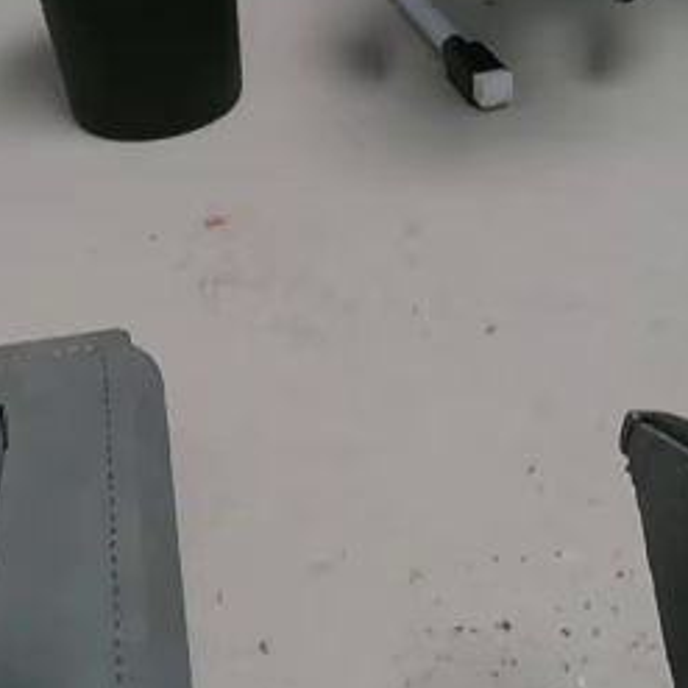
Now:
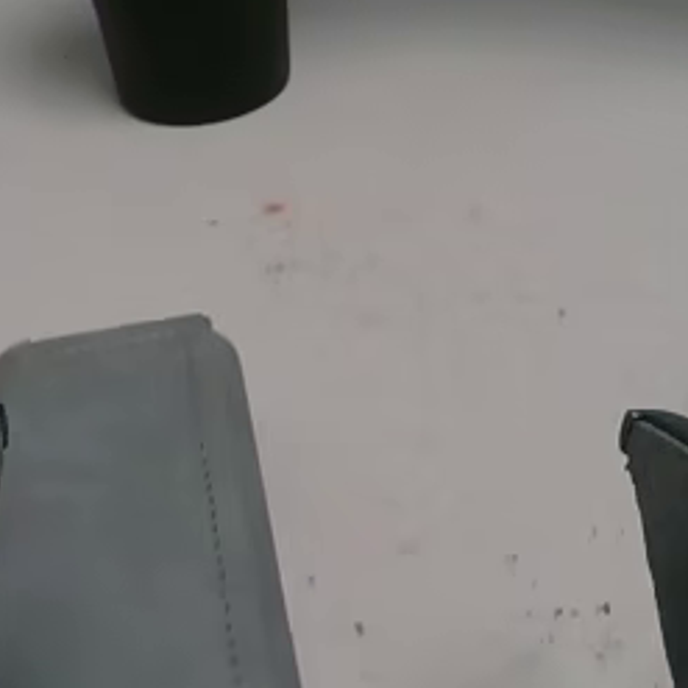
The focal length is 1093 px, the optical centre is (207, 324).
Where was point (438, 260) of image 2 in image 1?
[371, 279]
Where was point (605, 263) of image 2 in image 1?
[534, 285]
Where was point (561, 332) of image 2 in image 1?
[485, 353]
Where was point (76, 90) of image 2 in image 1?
[29, 106]
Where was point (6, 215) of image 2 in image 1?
out of view
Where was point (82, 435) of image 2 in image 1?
out of view
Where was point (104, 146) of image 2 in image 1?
[54, 160]
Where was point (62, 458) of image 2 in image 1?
out of view
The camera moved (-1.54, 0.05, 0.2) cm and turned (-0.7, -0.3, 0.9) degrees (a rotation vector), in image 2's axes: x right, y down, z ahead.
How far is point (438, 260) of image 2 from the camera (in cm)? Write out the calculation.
Match in image 1: (371, 279)
Lens distortion: small
With the camera's turn undone = (371, 279) rotated by (0.7, 0.3, -0.9) degrees = (376, 263)
Shift in x = 376 − 438 = -62 px
Pixels from centre = 376 − 207 = 169 px
Depth = (focal length × move right − pixels from centre × move ahead) / shift = (1093 × (-1.54) − 169 × 0.2) / (-62) = (-1683.22 − 33.8) / (-62) = -1717.02 / (-62) = 27.7 cm
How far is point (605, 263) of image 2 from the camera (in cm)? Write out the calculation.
Match in image 1: (534, 285)
Lens distortion: small
With the camera's turn undone = (534, 285) rotated by (0.7, 0.3, -0.9) degrees = (540, 266)
Shift in x = 540 − 605 = -65 px
Pixels from centre = 540 − 207 = 333 px
Depth = (focal length × move right − pixels from centre × move ahead) / shift = (1093 × (-1.54) − 333 × 0.2) / (-65) = (-1683.22 − 66.6) / (-65) = -1749.82 / (-65) = 26.9 cm
